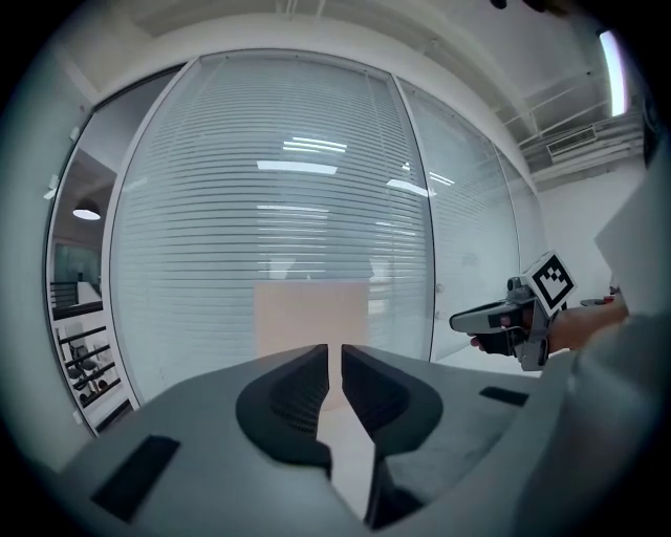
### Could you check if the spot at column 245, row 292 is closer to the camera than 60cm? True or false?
True

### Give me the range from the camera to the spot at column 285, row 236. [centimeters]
40.5cm or so.

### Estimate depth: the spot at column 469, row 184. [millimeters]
It's about 647mm away.

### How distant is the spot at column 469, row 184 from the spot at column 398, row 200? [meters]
It comes to 0.560m.

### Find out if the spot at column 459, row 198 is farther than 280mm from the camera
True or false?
True

